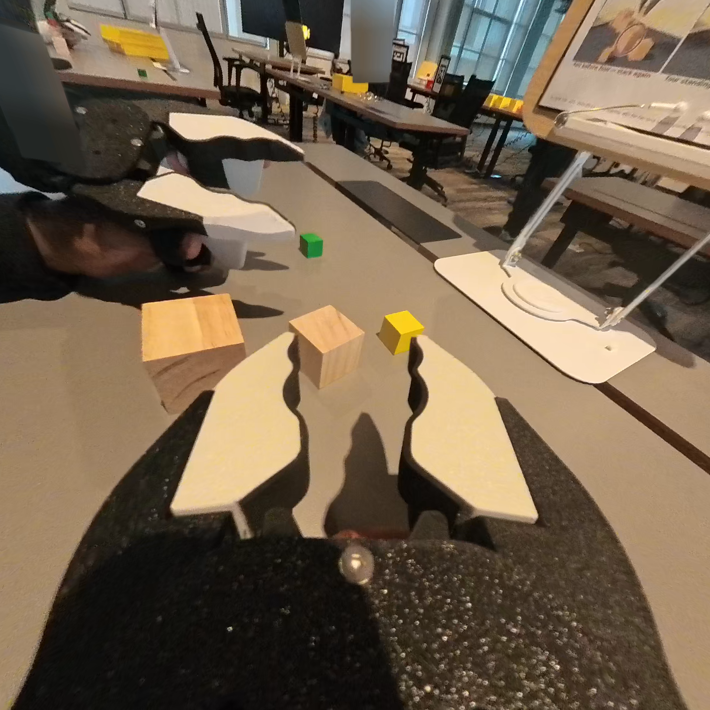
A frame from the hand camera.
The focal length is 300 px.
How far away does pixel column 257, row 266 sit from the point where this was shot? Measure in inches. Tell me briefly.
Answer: Pixel column 257, row 266 sits 12.7 in from the camera.
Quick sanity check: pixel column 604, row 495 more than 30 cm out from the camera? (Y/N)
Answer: N
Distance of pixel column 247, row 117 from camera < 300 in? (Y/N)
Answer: Y
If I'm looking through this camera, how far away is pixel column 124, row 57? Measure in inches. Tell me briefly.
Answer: In this image, the depth of pixel column 124, row 57 is roughly 66.4 in.
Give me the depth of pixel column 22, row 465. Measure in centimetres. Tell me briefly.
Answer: The camera is separated from pixel column 22, row 465 by 15.6 cm.
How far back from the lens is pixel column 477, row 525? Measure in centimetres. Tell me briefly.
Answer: The distance from the camera to pixel column 477, row 525 is 6.1 cm.
